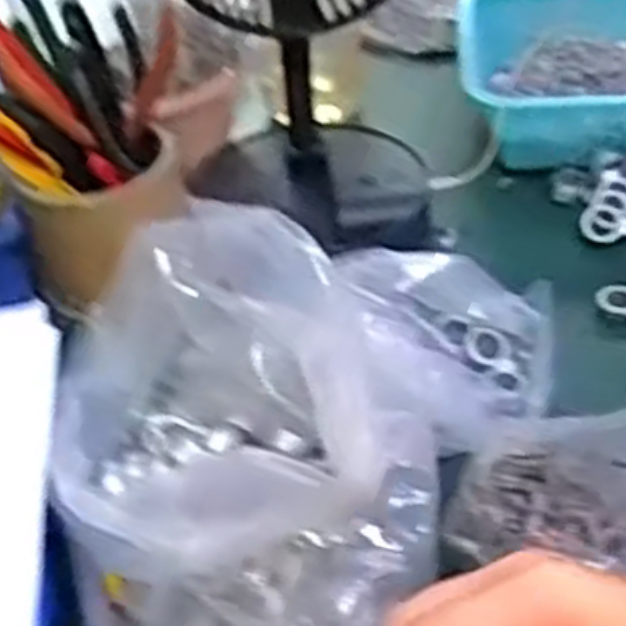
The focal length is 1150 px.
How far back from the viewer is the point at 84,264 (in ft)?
2.34

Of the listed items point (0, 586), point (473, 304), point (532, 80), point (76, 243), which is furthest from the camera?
point (532, 80)

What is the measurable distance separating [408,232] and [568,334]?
144mm

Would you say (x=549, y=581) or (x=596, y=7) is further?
(x=596, y=7)

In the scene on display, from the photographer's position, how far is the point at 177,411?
60.9cm

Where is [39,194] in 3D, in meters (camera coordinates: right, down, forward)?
(-0.158, -0.068, 0.688)

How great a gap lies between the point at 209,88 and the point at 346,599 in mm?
379

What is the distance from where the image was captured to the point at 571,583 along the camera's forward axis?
0.34m

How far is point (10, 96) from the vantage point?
653 mm

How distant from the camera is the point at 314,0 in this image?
68.1 cm

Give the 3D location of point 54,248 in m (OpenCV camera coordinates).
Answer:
(-0.156, -0.039, 0.712)

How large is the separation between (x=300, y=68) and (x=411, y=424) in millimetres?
378

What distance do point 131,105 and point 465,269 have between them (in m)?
0.25

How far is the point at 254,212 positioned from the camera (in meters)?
0.55

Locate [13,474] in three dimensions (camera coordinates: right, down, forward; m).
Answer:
(-0.128, 0.069, 0.499)

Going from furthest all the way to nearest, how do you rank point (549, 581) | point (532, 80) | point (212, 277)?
point (532, 80), point (212, 277), point (549, 581)

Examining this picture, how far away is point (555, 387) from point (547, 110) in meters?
0.21

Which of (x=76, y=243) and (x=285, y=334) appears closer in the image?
(x=285, y=334)

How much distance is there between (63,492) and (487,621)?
0.702 feet

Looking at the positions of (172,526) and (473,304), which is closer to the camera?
(172,526)

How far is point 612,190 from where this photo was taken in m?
0.73

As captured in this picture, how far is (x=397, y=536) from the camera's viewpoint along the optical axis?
500mm

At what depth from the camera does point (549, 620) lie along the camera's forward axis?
33.3cm
